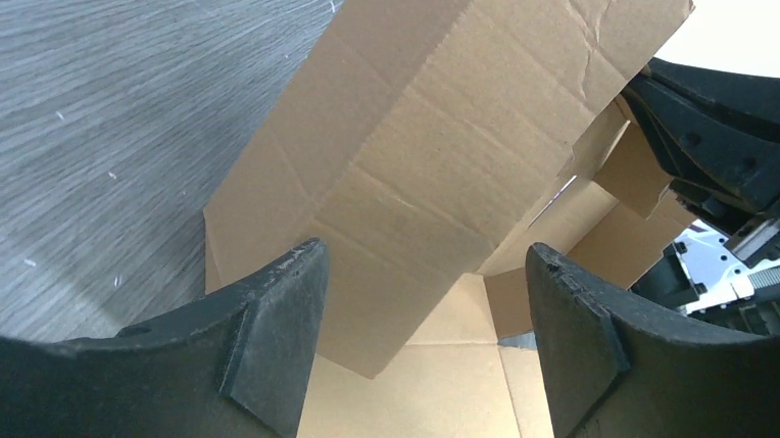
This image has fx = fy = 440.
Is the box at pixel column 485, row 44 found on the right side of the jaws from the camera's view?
yes
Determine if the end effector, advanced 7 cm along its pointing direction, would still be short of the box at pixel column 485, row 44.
no
